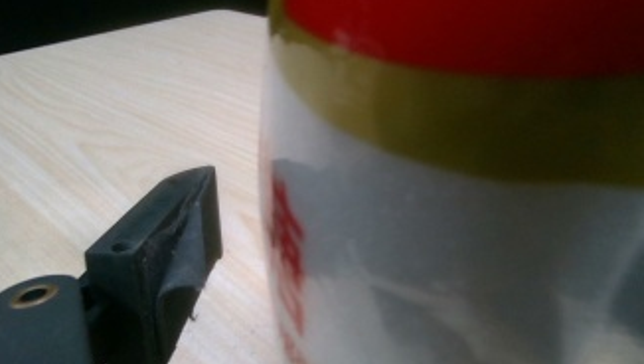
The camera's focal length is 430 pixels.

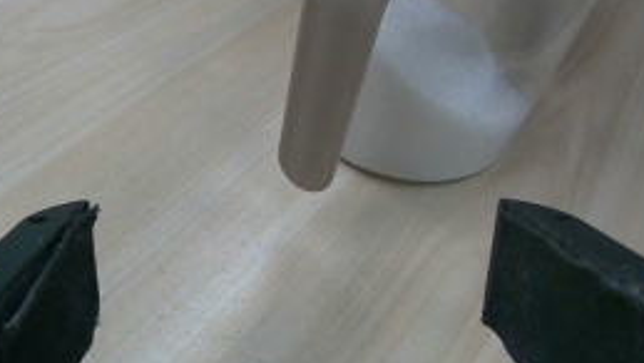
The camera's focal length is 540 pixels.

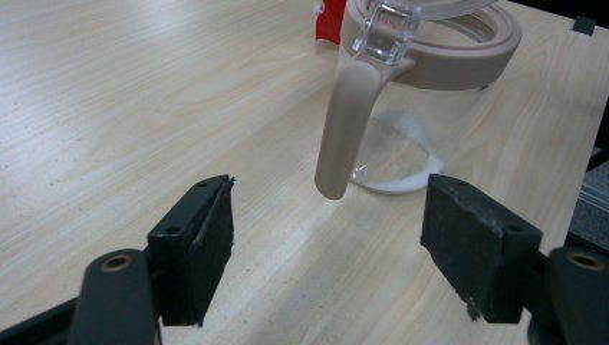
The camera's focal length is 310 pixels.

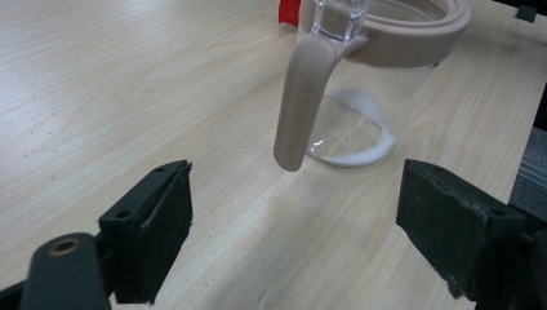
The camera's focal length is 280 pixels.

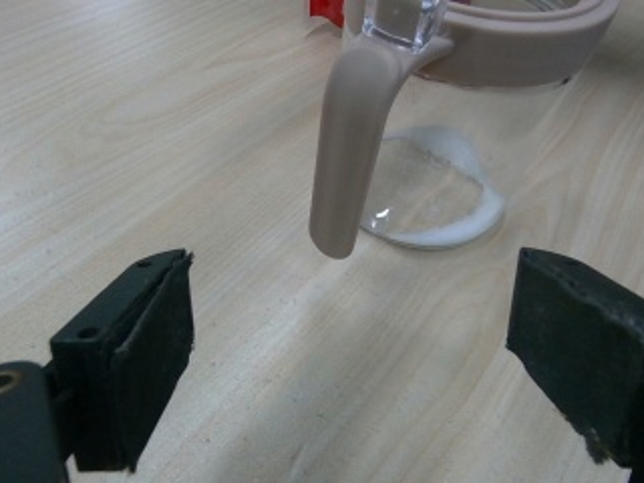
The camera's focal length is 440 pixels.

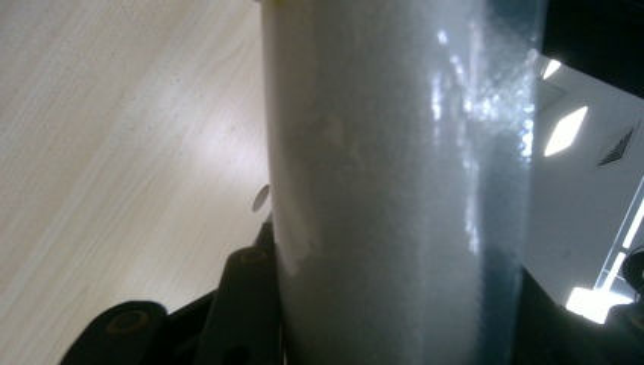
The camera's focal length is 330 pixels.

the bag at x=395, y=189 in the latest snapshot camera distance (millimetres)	56
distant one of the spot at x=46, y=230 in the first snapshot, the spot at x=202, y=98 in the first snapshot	spot at x=202, y=98 in the first snapshot
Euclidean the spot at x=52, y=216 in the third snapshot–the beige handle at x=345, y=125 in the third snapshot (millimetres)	165
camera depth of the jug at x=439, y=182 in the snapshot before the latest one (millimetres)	206
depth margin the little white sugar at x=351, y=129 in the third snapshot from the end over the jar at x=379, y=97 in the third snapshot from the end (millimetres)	54
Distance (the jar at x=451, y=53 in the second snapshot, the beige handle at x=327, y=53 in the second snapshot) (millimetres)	48
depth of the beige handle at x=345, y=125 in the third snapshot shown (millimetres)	126
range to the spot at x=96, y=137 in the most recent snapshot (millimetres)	194
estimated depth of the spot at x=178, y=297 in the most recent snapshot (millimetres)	408
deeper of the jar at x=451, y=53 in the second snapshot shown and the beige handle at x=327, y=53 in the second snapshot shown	jar
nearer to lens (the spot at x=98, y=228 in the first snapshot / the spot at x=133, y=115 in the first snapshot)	spot at x=98, y=228 in the first snapshot
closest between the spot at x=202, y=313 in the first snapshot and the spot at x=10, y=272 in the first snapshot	spot at x=202, y=313 in the first snapshot
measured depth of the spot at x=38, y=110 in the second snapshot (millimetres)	186
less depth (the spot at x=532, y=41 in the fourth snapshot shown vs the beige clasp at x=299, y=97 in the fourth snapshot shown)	beige clasp at x=299, y=97 in the fourth snapshot shown
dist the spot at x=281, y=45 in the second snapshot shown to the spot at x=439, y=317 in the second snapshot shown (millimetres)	128
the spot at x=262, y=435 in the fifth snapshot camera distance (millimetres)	134
